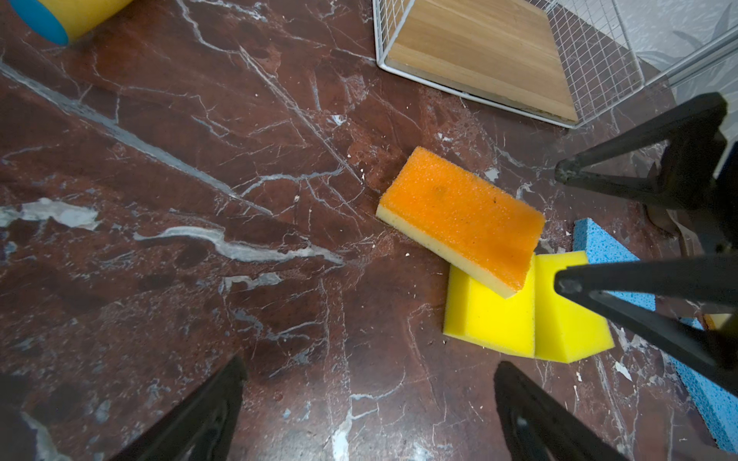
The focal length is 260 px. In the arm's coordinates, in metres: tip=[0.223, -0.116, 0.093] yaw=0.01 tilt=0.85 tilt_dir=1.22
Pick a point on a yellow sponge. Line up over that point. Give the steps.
Yellow sponge: pixel (572, 332)
Spot straight below the gripper: (314, 352)
Offset right in the image: about 0.216 m
Offset up in the image: about 0.009 m
Image right, in the arm's axes = (cos(yaw), sin(yaw)) = (cos(0.01), sin(0.01)) = (1.000, 0.010)
Image up, in the arm's axes = (-sin(yaw), cos(yaw)) = (-0.010, 1.000)
Move = offset right * image right + offset up * image up = 0.216 * (1.000, 0.010) + 0.009 * (-0.010, 1.000) = (0.216, 0.011) m
Goal = tip + move = (0.223, -0.116) + (0.216, 0.011) = (0.439, -0.105) m
Distance to move = sqrt(0.216^2 + 0.011^2) = 0.216 m
Lined up to begin with (within 0.02 m)? 0.216 >= 0.02, so no
